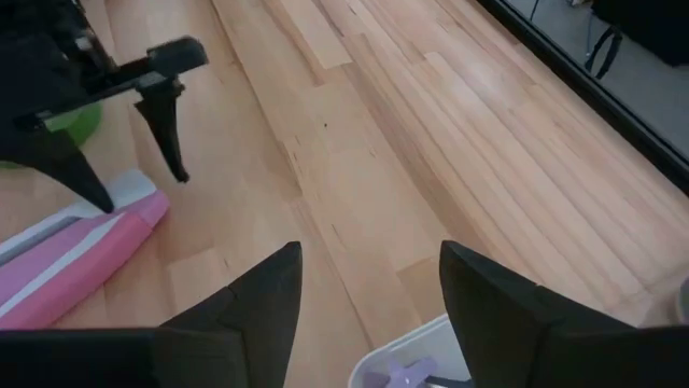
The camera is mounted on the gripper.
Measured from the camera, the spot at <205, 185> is three hundred forty-three millimetres away.
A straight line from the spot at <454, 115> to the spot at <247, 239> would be two hundred seventy-eight millimetres long.
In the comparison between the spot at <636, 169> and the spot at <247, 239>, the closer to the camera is the spot at <247, 239>.
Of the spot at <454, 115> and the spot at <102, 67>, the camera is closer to the spot at <102, 67>.
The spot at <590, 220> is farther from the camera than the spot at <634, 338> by three hundred twelve millimetres.
